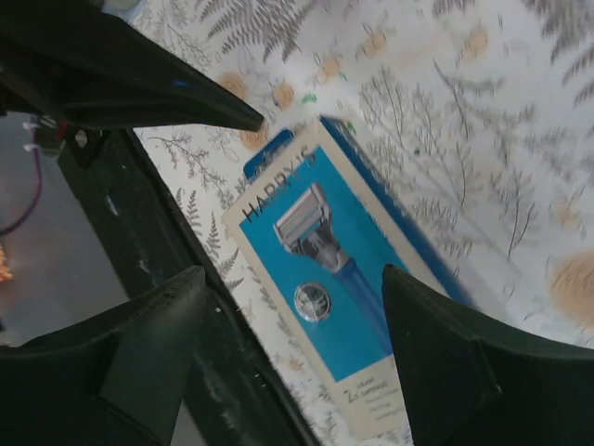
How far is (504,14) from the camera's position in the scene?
20.1 cm

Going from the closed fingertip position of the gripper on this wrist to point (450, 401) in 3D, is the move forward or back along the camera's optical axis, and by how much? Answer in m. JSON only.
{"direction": "back", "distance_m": 0.068}

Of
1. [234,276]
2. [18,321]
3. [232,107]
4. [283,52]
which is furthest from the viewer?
[18,321]

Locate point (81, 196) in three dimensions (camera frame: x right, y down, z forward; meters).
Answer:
(-0.272, -0.038, 0.455)

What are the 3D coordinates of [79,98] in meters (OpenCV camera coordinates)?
(-0.080, -0.047, 0.133)

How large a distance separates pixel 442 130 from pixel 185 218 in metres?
0.247

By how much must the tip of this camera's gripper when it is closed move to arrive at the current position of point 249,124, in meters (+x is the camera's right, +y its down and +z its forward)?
(-0.019, -0.063, 0.008)

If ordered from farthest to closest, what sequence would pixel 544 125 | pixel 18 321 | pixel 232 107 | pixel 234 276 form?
pixel 18 321 > pixel 234 276 > pixel 544 125 > pixel 232 107

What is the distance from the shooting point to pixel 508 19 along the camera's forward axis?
0.201 metres

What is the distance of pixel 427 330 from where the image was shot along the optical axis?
0.314 ft

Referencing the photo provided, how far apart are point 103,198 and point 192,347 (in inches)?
14.40

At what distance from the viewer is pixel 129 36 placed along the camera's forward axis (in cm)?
10.9

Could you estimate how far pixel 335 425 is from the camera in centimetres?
29.6

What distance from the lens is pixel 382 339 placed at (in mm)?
227

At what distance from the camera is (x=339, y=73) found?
0.256 m

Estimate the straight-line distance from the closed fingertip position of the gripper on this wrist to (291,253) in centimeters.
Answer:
10.6

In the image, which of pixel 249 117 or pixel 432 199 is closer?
pixel 249 117

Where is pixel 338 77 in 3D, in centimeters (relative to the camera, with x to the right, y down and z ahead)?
(2.9, -10.5, 25.7)

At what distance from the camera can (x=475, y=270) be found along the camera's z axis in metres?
0.226

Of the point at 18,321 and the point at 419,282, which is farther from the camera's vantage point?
the point at 18,321

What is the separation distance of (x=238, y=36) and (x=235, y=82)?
36mm

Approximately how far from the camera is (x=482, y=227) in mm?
221

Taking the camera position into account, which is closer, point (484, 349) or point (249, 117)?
point (484, 349)

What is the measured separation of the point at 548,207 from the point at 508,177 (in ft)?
0.088

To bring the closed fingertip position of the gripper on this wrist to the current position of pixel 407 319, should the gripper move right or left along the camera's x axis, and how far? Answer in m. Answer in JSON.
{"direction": "right", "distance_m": 0.035}

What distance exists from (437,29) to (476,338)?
0.685 feet

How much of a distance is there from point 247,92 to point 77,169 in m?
0.280
